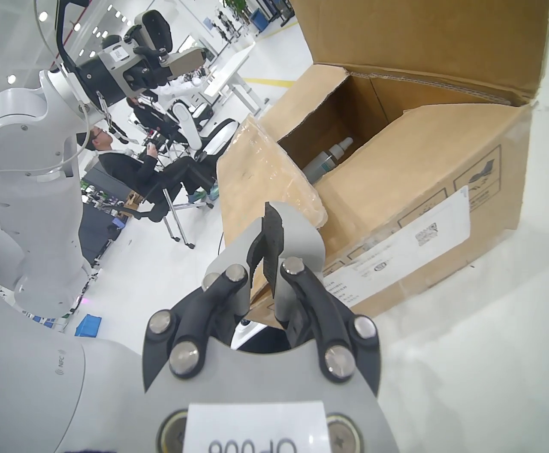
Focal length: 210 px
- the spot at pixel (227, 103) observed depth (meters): 4.17
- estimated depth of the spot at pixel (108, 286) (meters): 3.12
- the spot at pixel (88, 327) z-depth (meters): 2.43
